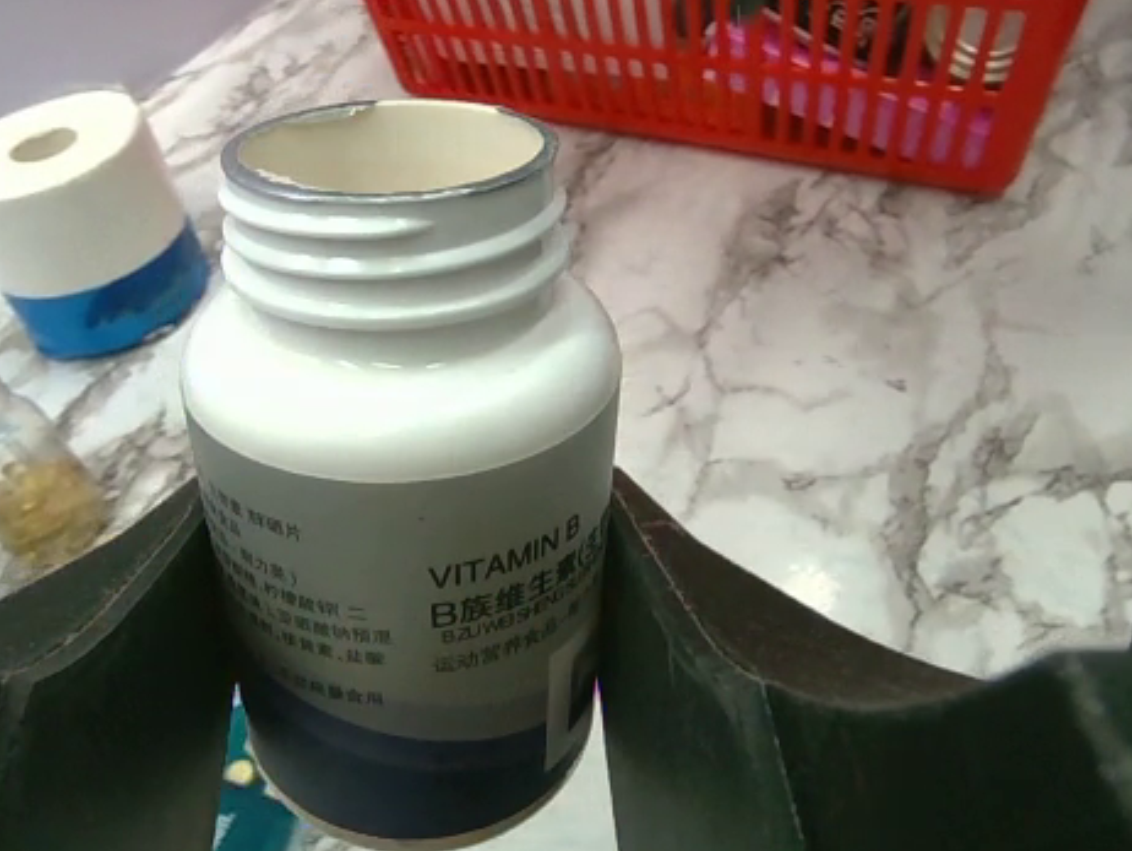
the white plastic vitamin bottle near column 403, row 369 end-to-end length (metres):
0.090
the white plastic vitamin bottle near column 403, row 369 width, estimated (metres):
0.044
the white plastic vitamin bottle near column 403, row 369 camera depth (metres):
0.092
